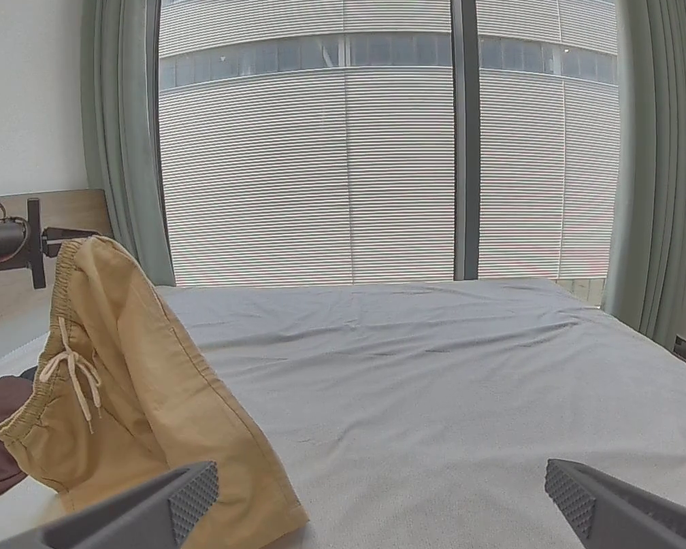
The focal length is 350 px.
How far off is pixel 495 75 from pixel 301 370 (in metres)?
1.401

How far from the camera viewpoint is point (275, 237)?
64.14 inches

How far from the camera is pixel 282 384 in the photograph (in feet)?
2.358

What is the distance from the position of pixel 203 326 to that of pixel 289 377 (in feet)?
1.515

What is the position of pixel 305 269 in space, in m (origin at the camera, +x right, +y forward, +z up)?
(-0.175, 1.657, 0.023)

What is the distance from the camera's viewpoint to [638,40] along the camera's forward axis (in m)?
1.057

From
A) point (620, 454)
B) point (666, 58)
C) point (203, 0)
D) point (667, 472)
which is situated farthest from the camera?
point (203, 0)

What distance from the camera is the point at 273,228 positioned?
162.1 centimetres

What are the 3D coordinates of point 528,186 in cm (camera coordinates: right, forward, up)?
(80.6, 140.1, 39.6)

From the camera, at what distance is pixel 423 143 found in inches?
58.90

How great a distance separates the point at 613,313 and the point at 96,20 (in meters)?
2.736

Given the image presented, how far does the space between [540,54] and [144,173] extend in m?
1.810

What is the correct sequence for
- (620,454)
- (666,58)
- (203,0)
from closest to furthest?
(620,454)
(666,58)
(203,0)

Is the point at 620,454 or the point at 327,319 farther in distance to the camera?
the point at 327,319

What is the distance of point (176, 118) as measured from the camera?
1534mm

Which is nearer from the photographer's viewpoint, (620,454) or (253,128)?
(620,454)

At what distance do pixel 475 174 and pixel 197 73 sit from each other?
1.346m

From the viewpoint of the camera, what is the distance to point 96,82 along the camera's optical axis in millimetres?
1314

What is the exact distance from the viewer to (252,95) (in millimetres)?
1493

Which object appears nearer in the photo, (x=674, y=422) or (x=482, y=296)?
(x=674, y=422)

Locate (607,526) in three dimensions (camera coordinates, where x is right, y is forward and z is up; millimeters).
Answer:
(58, 55, -57)

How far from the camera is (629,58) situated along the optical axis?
109.1 centimetres

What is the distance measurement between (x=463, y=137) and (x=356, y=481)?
1.357m
